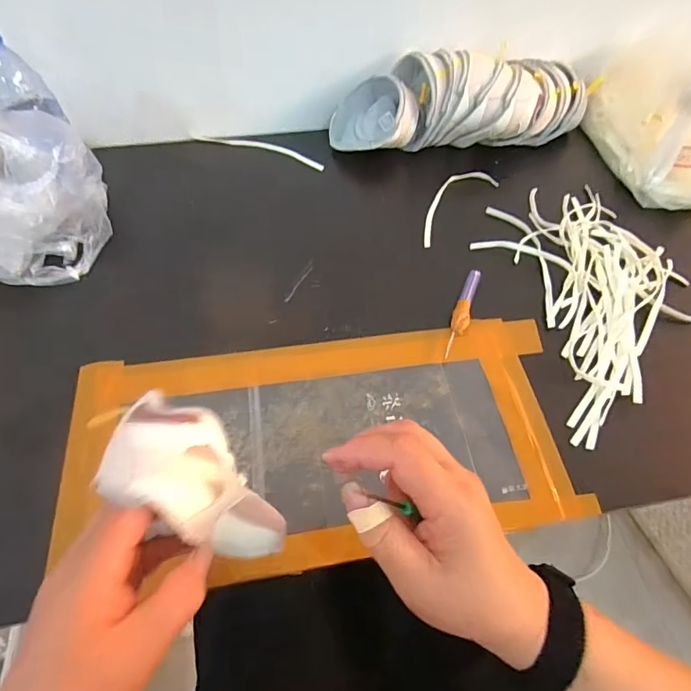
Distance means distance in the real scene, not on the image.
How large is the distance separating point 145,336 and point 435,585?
457 millimetres

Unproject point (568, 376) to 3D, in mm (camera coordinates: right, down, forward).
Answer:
(226, 31, 447)

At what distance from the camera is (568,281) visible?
0.50 meters

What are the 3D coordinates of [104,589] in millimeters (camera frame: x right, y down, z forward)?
(-119, 121, 217)

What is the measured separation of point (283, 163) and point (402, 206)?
7.24 inches

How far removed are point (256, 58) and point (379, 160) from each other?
0.740ft

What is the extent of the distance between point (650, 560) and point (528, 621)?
3.681ft

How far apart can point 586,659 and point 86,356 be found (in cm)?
52.3

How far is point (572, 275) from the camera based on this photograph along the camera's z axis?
503 millimetres

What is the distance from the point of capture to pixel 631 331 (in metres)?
0.47

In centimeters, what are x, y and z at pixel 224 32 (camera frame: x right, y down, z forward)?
(-16.7, -43.2, 60.7)

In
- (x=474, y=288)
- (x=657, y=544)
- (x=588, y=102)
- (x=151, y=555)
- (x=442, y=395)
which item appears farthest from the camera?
(x=657, y=544)

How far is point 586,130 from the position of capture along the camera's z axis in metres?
0.67

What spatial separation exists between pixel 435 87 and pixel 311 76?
7.59 inches

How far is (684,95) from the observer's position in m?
0.59

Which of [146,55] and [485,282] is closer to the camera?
[485,282]

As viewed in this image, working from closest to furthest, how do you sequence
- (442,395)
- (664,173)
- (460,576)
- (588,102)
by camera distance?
1. (460,576)
2. (442,395)
3. (664,173)
4. (588,102)

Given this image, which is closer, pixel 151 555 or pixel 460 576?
pixel 460 576

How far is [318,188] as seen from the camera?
25.25 inches

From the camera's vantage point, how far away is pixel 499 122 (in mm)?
587

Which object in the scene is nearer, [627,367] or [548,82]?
[627,367]

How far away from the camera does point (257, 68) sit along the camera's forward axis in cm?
63.7

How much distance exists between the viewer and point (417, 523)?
9.66 inches
